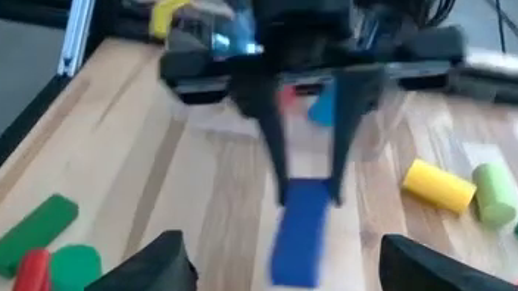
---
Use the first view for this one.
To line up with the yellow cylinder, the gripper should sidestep right.
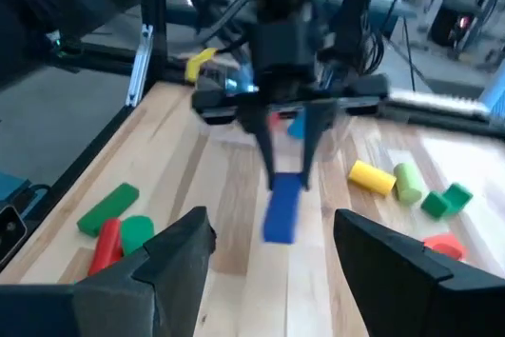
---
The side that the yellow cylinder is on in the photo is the right.
